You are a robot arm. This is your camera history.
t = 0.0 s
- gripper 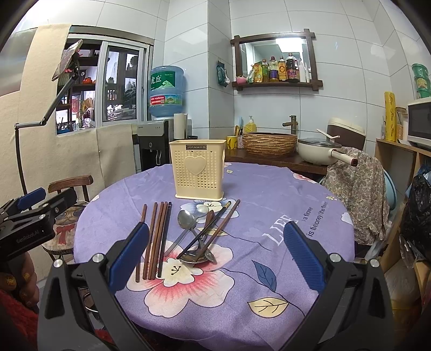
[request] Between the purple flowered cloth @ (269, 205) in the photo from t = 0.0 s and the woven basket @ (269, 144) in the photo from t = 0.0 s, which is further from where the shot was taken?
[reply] woven basket
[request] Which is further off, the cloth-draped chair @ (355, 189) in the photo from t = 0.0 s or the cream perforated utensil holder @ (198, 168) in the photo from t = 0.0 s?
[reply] cloth-draped chair
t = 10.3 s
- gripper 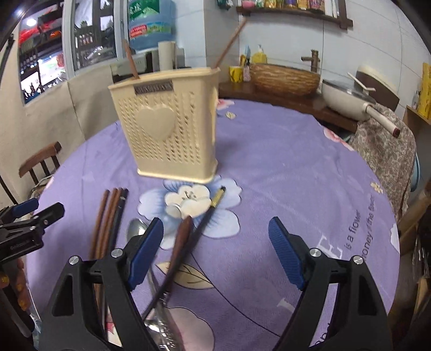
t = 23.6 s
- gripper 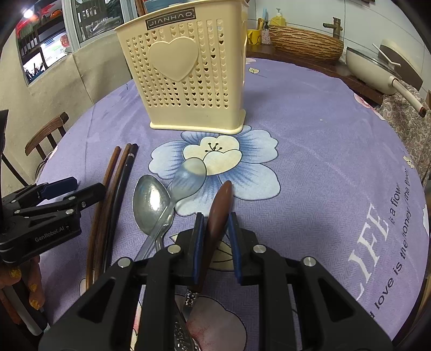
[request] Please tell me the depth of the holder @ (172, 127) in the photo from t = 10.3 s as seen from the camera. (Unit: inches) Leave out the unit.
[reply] 7.7
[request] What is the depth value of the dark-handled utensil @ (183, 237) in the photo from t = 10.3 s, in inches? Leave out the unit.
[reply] 6.7
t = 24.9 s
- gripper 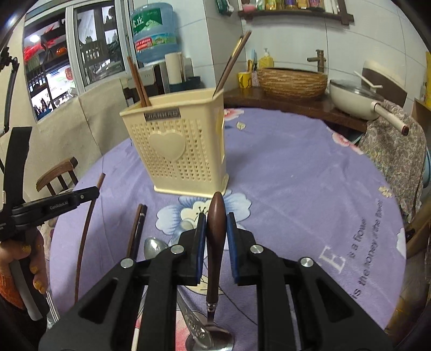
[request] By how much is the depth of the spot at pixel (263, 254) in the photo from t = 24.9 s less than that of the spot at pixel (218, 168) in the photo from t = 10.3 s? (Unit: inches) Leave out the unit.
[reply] 8.0
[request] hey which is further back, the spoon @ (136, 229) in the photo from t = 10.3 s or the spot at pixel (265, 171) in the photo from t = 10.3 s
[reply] spot at pixel (265, 171) in the photo from t = 10.3 s
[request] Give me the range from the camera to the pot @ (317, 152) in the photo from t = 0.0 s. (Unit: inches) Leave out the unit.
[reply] 29.7
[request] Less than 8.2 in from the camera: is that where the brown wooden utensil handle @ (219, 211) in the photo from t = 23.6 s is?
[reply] yep
